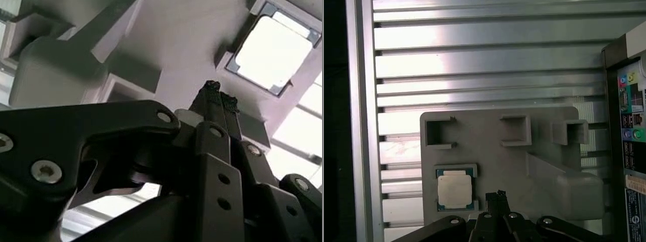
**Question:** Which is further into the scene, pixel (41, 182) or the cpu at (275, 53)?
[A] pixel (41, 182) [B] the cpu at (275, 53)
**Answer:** B

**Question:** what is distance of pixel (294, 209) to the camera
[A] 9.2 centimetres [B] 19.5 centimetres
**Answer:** A

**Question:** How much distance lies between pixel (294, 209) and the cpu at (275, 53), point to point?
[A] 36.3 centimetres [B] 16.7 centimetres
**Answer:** B

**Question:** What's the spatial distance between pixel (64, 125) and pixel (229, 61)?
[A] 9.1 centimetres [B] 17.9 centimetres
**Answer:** B

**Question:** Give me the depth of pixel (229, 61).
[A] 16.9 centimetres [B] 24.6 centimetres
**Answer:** B

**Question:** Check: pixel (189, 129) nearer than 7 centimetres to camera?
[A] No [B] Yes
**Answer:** A

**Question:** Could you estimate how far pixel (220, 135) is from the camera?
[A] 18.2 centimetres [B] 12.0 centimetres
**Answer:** B

